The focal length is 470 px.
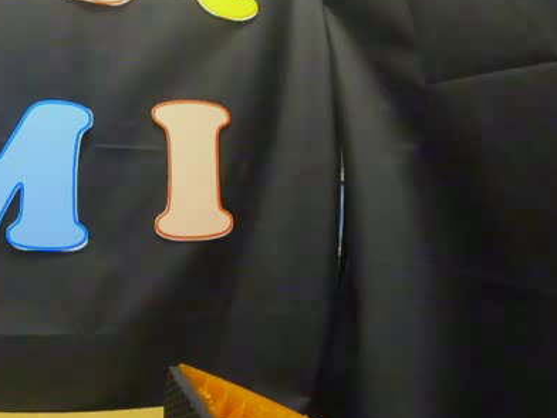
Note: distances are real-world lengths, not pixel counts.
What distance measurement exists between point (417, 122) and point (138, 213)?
0.610m

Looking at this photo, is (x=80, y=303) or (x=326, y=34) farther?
(x=326, y=34)

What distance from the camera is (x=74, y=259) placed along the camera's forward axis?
29.51 inches

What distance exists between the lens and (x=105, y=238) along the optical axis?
30.94 inches

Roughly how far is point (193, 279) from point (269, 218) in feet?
0.700

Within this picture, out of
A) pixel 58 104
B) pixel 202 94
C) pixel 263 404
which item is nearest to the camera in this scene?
pixel 263 404

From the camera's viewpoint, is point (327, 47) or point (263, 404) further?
point (327, 47)

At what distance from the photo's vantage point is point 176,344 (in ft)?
2.823

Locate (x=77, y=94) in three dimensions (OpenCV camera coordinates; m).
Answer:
(-0.362, -0.245, 0.768)

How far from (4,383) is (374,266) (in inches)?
29.92

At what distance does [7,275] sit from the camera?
678 mm

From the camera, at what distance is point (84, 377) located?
75.1 centimetres

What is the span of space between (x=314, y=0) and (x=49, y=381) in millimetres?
1175

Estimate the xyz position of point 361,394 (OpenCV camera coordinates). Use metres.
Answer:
(0.219, 0.422, 0.894)

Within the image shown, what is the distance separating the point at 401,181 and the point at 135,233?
0.555 m

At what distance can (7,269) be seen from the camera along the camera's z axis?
678 millimetres

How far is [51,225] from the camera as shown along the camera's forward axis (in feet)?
2.390

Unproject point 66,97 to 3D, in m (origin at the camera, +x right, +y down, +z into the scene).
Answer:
(-0.380, -0.237, 0.755)

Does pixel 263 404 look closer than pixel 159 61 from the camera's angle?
Yes

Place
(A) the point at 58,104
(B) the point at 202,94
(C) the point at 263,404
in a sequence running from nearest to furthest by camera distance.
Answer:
(C) the point at 263,404 → (A) the point at 58,104 → (B) the point at 202,94

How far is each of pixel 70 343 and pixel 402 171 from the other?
752 mm

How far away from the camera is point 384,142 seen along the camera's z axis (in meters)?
0.984

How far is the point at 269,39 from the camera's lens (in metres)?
1.044
